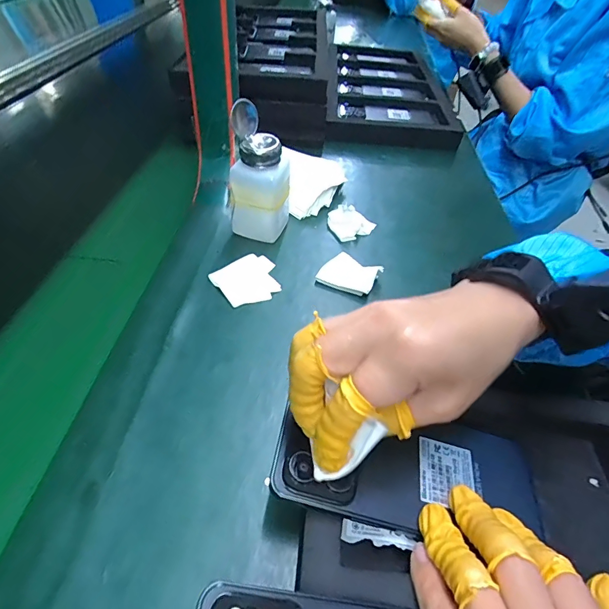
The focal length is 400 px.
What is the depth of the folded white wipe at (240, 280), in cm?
40.1
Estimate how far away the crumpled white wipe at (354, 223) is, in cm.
46.7
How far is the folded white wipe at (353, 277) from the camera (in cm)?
41.3
